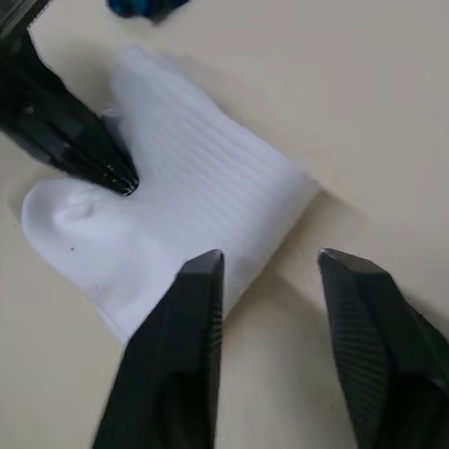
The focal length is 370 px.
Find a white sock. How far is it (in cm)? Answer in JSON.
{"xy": [219, 189], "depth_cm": 13.6}
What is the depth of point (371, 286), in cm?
7.2
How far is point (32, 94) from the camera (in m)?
0.15
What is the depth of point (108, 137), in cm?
15.7
